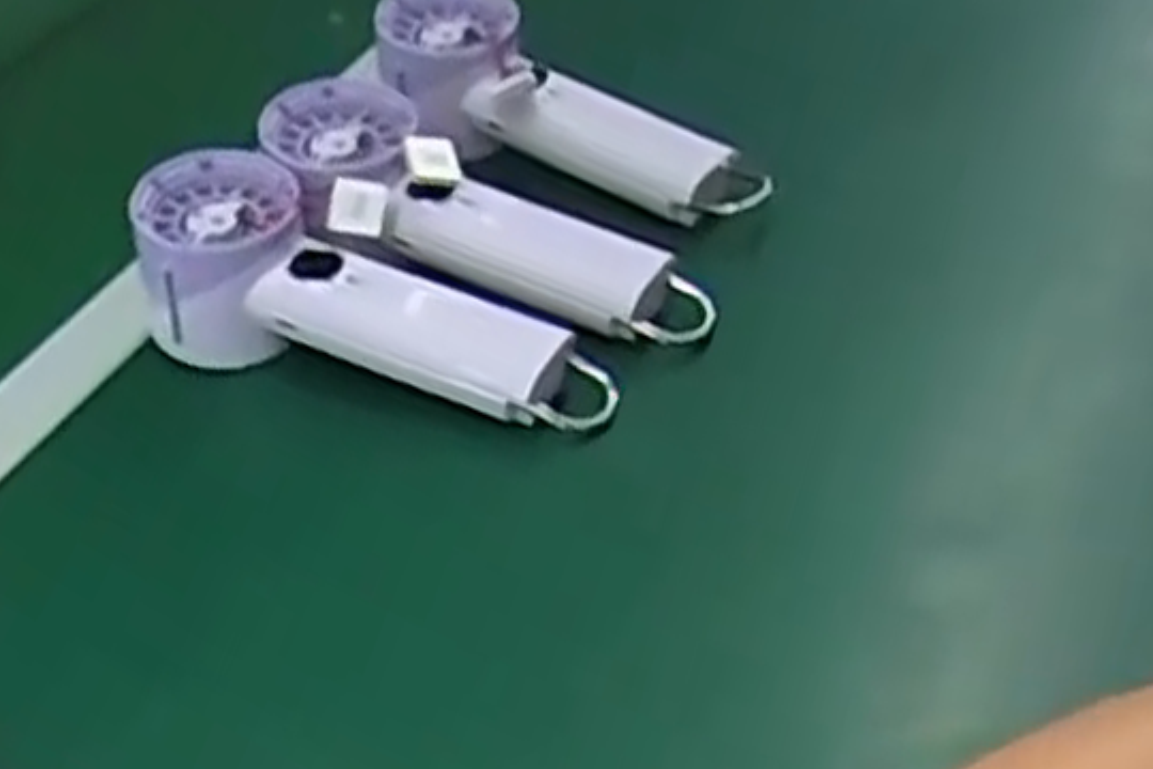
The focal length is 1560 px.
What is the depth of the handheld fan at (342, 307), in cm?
58.4
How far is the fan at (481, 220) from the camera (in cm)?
60.4
